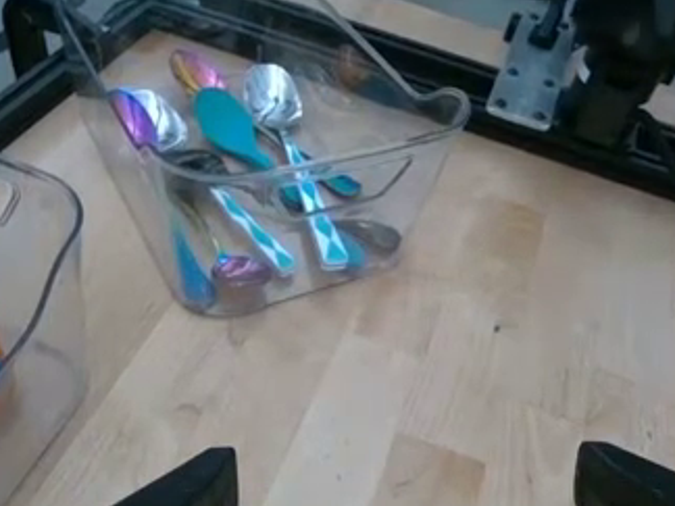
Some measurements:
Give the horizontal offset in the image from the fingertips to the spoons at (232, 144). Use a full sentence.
I need to move sideways to line up with the spoons at (232, 144), and the move is 8.4 centimeters left.
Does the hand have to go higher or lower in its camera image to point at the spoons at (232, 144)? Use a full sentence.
To line up on the spoons at (232, 144), the camera view shows the gripper should go up.
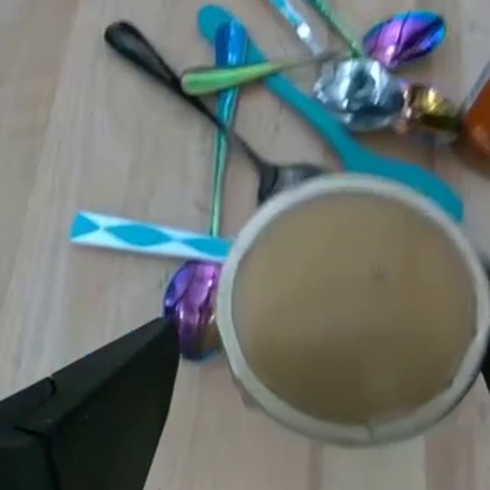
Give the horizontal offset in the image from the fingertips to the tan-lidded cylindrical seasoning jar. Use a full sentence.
I need to move sideways to line up with the tan-lidded cylindrical seasoning jar, and the move is 0.6 centimeters right.
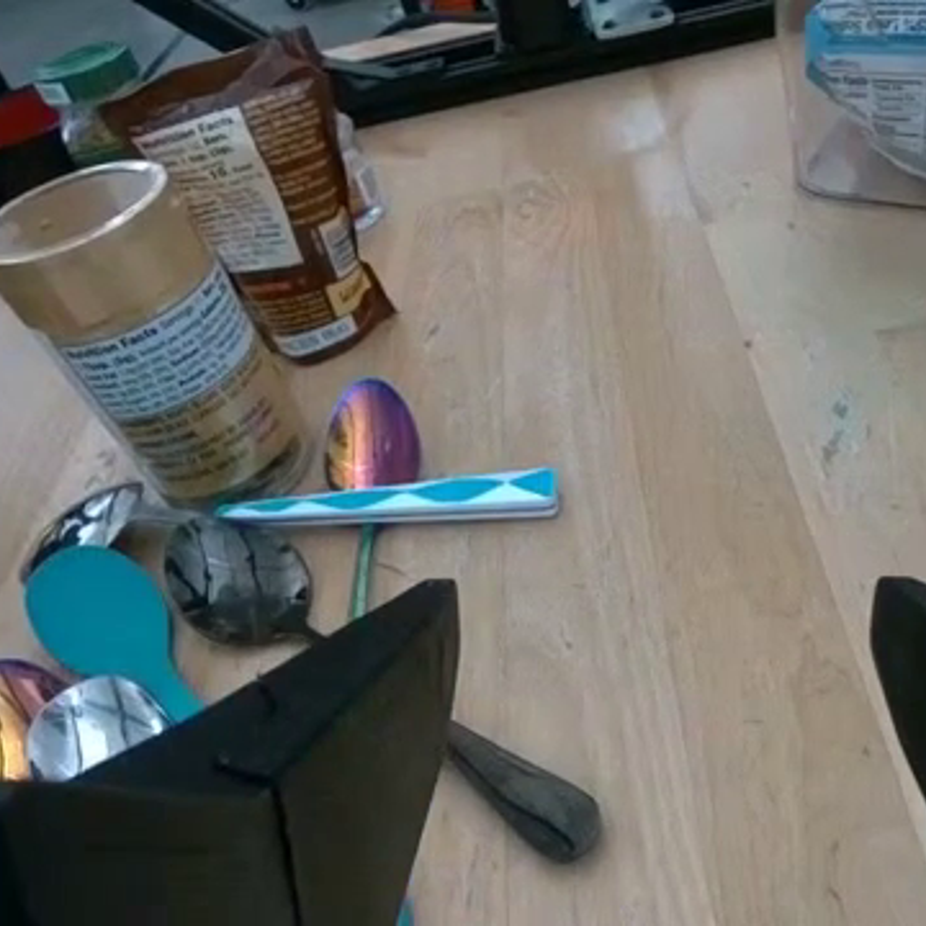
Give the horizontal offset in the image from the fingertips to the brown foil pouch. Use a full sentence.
I need to move sideways to line up with the brown foil pouch, and the move is 13.4 centimeters left.
